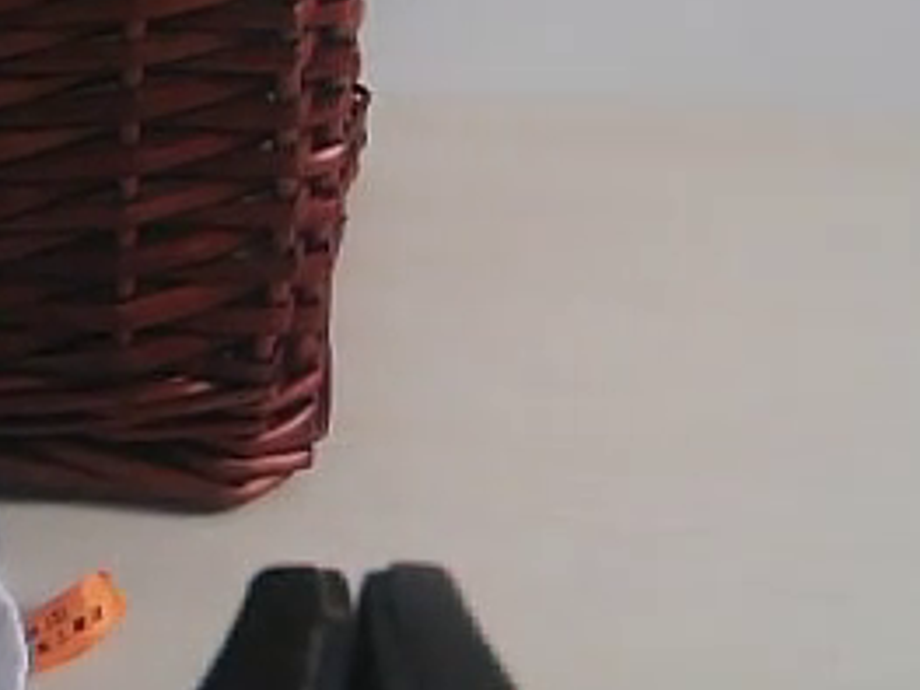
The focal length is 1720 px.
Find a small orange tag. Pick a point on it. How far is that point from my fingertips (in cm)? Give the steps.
Where the fingertips would meet: at (335, 675), depth ~ 12.0 cm
Small orange tag: at (75, 621), depth ~ 40.3 cm
Forward = object depth - fingertip depth = 40.3 - 12.0 = 28.3 cm
Right of the fingertips ~ -6.2 cm
Down from the fingertips ~ 6.3 cm
Total distance = sqrt(forward**2 + right**2 + down**2) = sqrt(28.3**2 + (-6.2)**2 + 6.3**2) = 29.6 cm
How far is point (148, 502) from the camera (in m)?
0.45
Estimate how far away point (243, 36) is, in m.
0.39
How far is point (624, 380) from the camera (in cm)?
50.7
